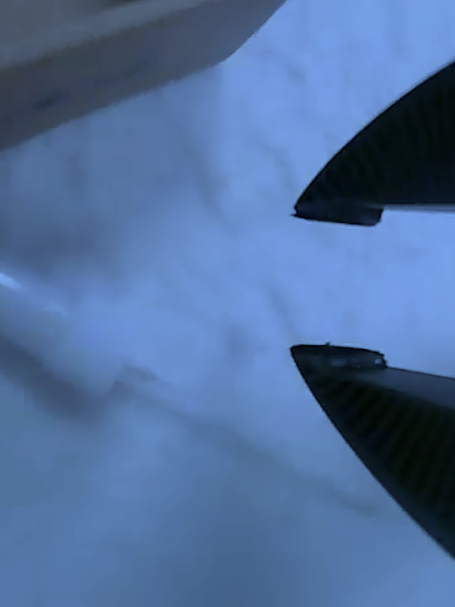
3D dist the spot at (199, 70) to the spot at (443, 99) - 9.4 cm
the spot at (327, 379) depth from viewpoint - 12.2 cm
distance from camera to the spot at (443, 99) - 8.8 cm
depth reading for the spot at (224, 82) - 16.7 cm
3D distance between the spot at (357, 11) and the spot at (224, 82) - 5.4 cm
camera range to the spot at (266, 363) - 17.2 cm
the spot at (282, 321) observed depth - 17.4 cm
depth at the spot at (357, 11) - 18.1 cm
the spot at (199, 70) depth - 16.5 cm
